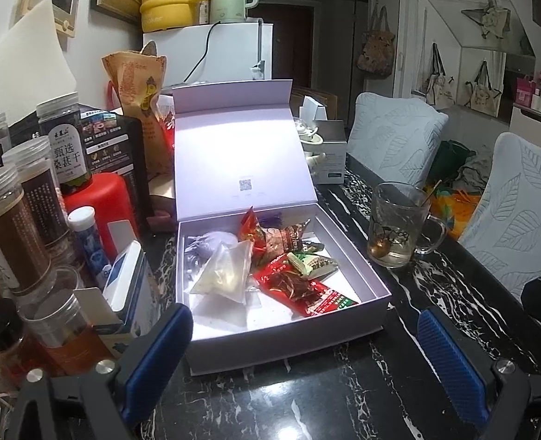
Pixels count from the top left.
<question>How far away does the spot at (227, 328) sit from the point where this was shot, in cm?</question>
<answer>31.1</answer>
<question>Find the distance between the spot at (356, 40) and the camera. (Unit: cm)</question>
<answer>264.5</answer>
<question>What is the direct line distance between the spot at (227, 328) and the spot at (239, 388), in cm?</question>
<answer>7.8</answer>
